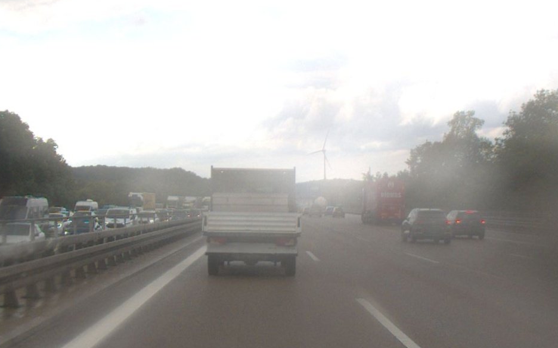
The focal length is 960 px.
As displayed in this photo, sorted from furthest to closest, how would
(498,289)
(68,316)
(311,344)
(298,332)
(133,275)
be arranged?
(133,275), (498,289), (68,316), (298,332), (311,344)

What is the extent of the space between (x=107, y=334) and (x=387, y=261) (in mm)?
17531

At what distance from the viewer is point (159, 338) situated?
1102cm

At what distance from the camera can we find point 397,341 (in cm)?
1106

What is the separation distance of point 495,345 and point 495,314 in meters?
3.45

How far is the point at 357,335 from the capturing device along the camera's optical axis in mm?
11726

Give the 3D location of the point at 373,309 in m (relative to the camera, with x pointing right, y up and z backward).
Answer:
(1.43, -1.97, -14.55)

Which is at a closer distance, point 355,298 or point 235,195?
point 355,298

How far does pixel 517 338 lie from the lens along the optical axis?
11574 millimetres

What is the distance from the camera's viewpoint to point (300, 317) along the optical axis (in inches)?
529

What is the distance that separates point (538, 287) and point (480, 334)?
8065 mm

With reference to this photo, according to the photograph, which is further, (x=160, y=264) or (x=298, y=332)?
(x=160, y=264)

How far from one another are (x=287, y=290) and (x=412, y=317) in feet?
16.4

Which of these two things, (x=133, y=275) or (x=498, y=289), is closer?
(x=498, y=289)

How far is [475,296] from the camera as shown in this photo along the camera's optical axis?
55.8ft

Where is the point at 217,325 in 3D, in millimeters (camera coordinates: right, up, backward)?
(-792, -1861, -12309)

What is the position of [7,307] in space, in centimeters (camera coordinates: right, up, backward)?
(-373, -175, -1318)

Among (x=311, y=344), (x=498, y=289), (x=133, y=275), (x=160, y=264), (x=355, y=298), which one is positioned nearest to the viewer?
(x=311, y=344)

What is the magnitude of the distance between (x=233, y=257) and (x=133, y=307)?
4.75m

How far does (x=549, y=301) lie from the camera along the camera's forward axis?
16.2 metres

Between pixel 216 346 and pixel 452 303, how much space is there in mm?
6290

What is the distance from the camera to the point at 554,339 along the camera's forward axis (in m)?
11.5

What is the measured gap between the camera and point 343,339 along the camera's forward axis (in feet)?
36.6
